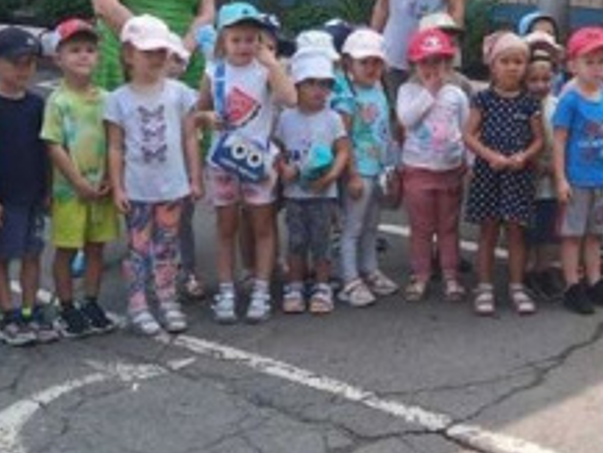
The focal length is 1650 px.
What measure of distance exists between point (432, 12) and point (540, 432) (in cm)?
323

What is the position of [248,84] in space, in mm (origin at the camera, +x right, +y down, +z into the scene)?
(-224, -615, 7221)

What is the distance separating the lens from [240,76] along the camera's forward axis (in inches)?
285

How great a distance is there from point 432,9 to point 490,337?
2207 mm

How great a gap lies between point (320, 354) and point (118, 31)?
171cm

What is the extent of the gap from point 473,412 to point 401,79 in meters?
3.30

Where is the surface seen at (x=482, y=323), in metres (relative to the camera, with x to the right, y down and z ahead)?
(0.77, 0.41, 6.96)

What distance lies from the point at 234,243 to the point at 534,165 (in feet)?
4.49

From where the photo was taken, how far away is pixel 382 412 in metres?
5.84

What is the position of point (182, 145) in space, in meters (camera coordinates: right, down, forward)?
(-0.49, -0.34, 6.97)

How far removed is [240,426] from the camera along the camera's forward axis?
18.9ft

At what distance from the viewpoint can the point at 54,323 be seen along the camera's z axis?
6.96m

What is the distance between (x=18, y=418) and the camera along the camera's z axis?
19.5 ft

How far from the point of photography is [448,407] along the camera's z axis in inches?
231

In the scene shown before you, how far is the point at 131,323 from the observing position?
23.1ft

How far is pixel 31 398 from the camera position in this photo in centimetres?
617

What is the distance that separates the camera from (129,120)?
6839 millimetres
